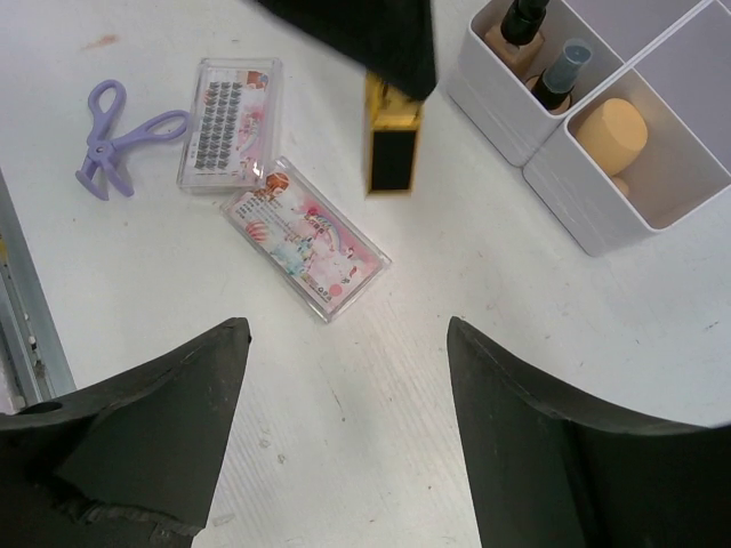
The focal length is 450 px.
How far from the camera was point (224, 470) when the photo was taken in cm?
29.3

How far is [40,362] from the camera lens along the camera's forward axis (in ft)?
0.998

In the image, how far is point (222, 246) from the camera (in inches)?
12.92

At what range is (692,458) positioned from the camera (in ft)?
0.141

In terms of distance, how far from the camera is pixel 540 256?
340 millimetres

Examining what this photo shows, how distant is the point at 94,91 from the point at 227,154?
125 millimetres

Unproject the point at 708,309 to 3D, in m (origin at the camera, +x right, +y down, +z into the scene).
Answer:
(0.262, 0.022, 0.337)

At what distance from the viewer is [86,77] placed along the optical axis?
1.162ft

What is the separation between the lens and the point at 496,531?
0.316 feet

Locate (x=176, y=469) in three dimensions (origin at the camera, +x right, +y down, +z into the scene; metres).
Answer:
(-0.041, 0.041, 0.095)

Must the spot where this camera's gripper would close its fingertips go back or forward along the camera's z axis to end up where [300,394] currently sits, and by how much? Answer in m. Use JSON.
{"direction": "forward", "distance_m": 0.158}

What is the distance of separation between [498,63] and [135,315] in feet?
0.993

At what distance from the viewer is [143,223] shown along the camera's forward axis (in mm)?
329

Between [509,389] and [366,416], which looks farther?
[366,416]

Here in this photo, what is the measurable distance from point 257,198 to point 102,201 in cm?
11.9

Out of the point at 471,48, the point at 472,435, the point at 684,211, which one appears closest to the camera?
the point at 472,435

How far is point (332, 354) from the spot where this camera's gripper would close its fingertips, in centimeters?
17.0

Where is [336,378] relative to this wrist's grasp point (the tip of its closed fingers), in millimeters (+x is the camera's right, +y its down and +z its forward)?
(-14, 51, 162)

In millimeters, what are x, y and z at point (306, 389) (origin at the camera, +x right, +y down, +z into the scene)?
(-41, 75, 308)

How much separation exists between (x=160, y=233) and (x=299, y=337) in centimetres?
12.9

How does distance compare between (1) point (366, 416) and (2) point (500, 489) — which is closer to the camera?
(2) point (500, 489)

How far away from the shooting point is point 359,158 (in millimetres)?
350

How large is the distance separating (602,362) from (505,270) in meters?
0.096

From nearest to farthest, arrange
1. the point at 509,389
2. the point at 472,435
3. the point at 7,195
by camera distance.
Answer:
the point at 509,389 < the point at 472,435 < the point at 7,195

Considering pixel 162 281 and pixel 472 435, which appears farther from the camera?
pixel 162 281

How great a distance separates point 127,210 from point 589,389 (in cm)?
36.3

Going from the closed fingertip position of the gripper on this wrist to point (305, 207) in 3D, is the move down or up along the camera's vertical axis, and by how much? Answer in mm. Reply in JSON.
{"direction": "up", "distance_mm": 70}
